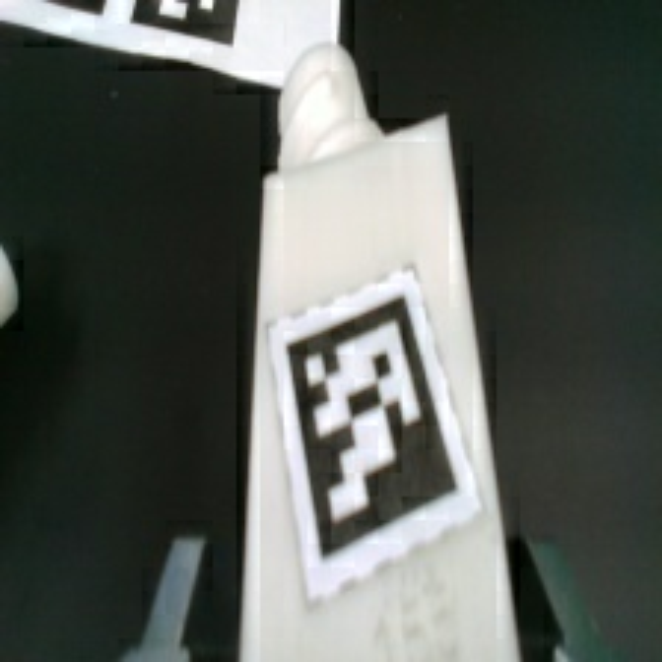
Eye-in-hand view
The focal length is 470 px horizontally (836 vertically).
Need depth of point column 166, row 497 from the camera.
It's about 15.7 cm away.
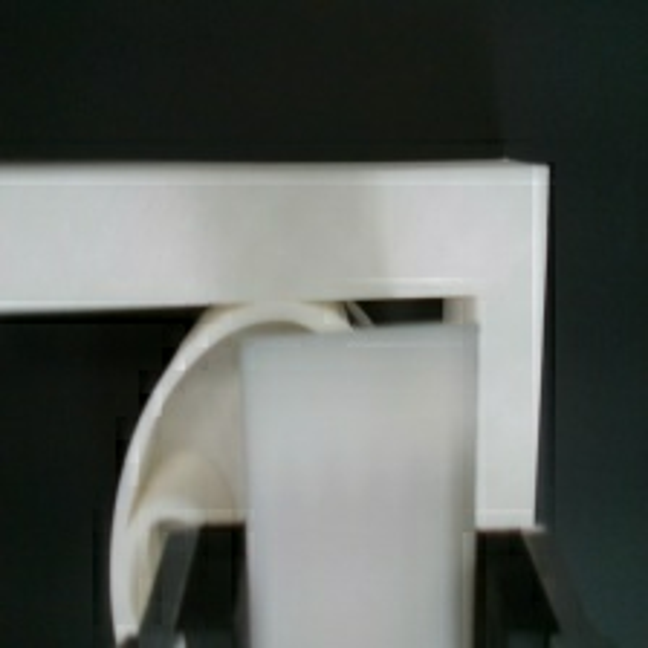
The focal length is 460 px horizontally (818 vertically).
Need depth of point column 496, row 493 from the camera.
It's about 14.1 cm away.
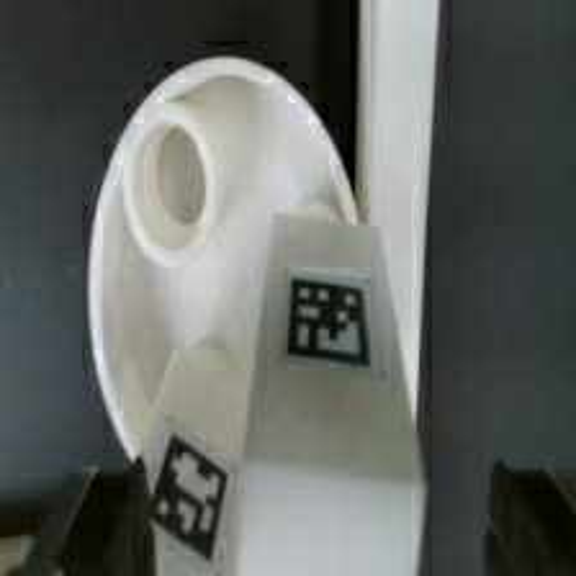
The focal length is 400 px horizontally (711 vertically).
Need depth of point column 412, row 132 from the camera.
It's about 14.1 cm away.
